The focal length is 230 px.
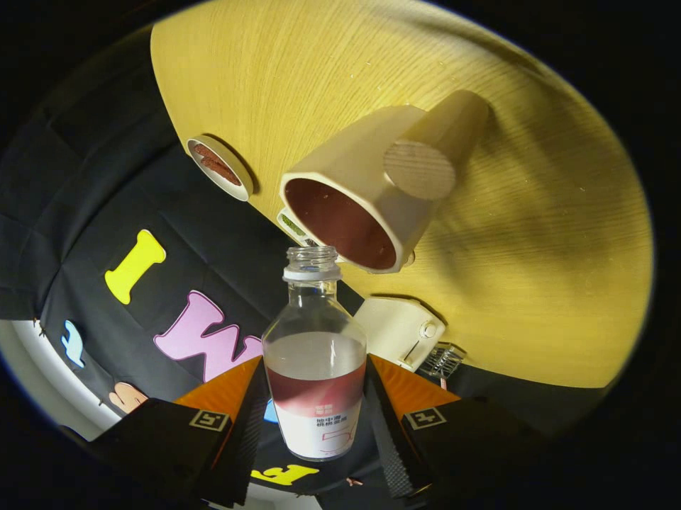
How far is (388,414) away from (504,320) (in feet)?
1.095

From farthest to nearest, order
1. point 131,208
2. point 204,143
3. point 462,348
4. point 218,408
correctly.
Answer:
point 131,208
point 462,348
point 204,143
point 218,408

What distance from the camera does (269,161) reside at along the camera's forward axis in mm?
344

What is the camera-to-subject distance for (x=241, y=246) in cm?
67.5

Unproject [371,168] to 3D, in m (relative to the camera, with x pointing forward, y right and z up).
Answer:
(0.099, 0.015, 0.046)

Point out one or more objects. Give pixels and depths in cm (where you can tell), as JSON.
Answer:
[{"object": "clear glass bottle", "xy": [314, 354]}, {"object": "small round cream coaster", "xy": [219, 167], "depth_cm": 43.0}, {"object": "cream faceted cup", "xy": [367, 184], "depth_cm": 9.5}, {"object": "pale wooden table", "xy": [533, 283]}]

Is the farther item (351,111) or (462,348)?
(462,348)

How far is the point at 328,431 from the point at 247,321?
0.618m

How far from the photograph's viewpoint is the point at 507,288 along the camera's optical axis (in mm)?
244

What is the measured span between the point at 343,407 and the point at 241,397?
0.197 feet

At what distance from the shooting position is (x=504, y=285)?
0.805ft

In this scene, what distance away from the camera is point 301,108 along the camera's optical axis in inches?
8.21

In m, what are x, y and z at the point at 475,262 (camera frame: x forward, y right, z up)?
(0.255, 0.169, -0.009)

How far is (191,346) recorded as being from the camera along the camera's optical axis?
0.584 m

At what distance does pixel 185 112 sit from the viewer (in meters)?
0.298

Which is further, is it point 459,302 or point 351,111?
point 459,302

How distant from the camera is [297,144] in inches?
10.81

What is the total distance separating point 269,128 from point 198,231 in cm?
53.7
